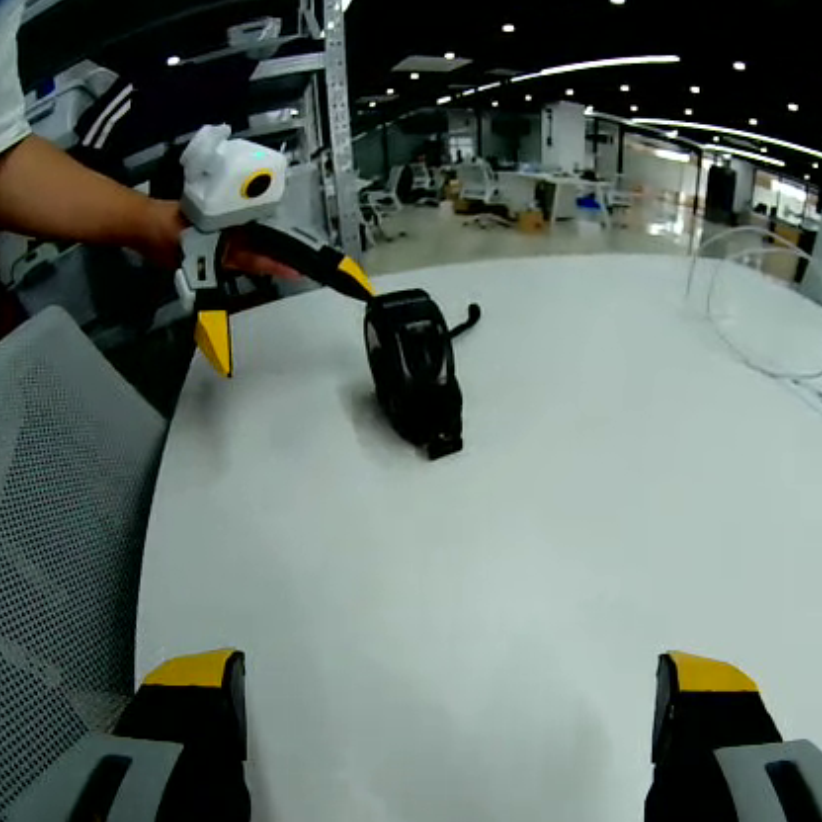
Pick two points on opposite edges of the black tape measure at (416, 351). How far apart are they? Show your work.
True span ≈ 9.6 cm
Edge pixels: (405, 439), (425, 293)
Span in pixels = √((425 − 405)² + (439 − 293)²) = 147 px
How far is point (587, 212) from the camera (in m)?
3.825
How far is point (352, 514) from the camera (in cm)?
22.7
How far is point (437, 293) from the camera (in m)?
0.498
